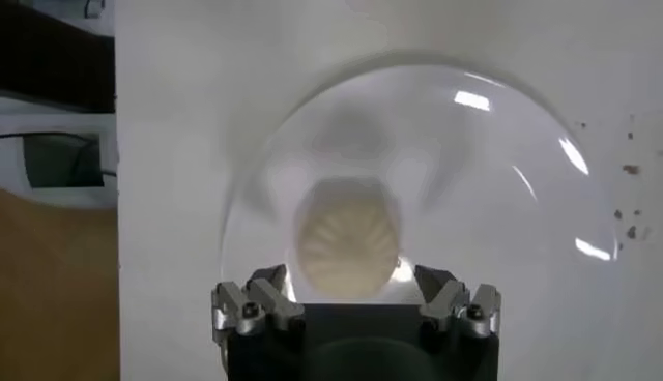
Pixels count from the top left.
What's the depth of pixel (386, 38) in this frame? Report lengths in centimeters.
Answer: 28.7 cm.
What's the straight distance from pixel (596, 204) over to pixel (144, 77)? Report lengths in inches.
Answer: 14.9 in.
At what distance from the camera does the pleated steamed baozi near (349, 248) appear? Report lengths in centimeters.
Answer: 26.8 cm.
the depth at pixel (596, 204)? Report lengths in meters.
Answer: 0.275 m.
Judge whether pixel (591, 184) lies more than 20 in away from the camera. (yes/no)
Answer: No.
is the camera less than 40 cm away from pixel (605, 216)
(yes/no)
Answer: Yes.
